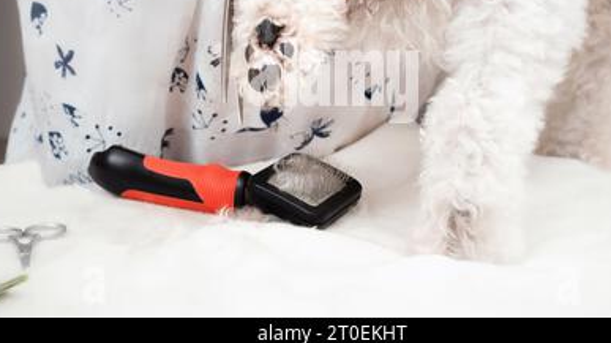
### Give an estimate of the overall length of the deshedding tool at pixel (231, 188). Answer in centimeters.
I'd guess 17 centimetres.

